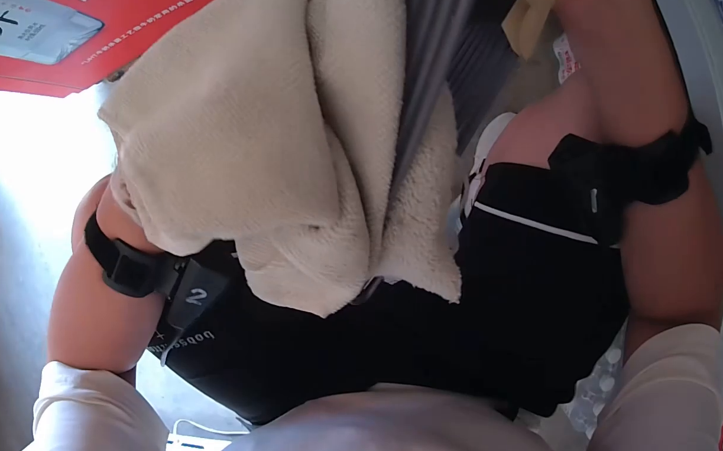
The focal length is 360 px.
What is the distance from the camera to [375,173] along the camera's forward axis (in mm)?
121

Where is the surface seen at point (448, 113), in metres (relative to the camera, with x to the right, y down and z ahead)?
(0.035, -0.044, 0.135)

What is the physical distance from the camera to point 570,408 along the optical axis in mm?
653

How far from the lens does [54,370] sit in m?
0.194

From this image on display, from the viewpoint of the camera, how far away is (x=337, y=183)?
0.123m

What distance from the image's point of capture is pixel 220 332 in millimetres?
298

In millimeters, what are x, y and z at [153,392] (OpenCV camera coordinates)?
(-599, 490, 855)

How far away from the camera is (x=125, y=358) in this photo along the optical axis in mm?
239

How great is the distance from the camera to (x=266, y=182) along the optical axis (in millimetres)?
100

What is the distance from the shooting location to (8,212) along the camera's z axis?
31.04 inches

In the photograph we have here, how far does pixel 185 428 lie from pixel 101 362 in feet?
2.651

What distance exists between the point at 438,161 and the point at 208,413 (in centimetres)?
105.0

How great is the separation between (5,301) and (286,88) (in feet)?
4.983

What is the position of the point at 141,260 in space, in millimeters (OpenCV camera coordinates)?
(-136, 20, 196)

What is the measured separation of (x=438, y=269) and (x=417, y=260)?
0.53 inches

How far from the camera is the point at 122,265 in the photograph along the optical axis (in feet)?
0.632
